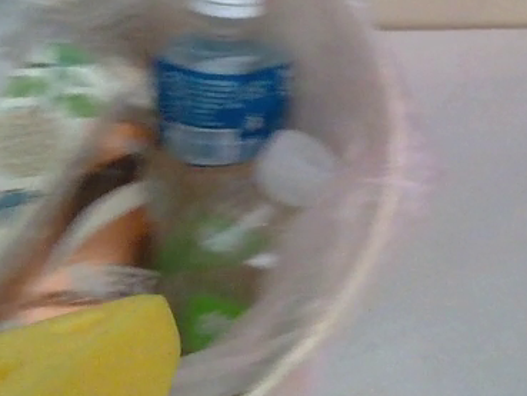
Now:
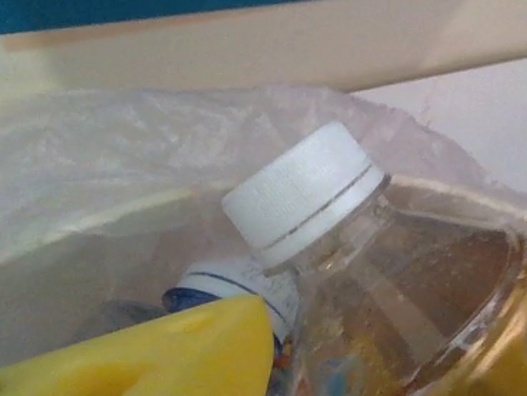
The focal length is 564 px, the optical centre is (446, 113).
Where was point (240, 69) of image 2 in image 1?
out of view
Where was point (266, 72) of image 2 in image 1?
out of view
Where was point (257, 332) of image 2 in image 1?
on the gripper
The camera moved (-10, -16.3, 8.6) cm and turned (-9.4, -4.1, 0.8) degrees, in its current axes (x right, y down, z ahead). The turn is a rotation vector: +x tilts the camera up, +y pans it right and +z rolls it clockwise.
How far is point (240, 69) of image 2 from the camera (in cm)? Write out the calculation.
Same point in image 1: out of view, so can't triangulate
Depth ≈ 41.9 cm
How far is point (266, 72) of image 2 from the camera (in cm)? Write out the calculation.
Same point in image 1: out of view, so can't triangulate
Depth ≈ 43.5 cm
